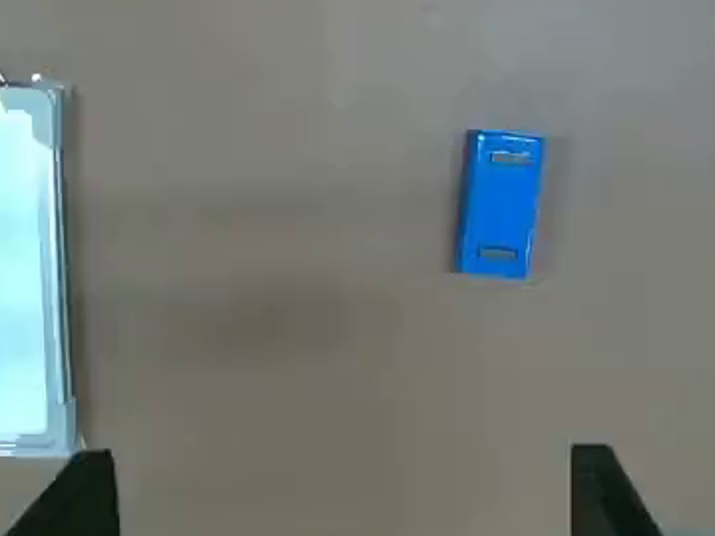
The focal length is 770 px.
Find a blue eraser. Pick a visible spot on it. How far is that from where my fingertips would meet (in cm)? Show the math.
Where the fingertips would meet: at (350, 451), depth ~ 15.6 cm
Blue eraser: at (502, 158), depth ~ 56.8 cm
Forward = object depth - fingertip depth = 56.8 - 15.6 = 41.2 cm
Right of the fingertips ~ 8.9 cm
Down from the fingertips ~ -7.1 cm
Straight-line distance = sqrt(forward**2 + right**2 + down**2) = sqrt(41.2**2 + 8.9**2 + (-7.1)**2) = 42.7 cm
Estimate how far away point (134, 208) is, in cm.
60.9
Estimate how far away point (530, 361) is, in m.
0.621
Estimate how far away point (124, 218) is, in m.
0.610
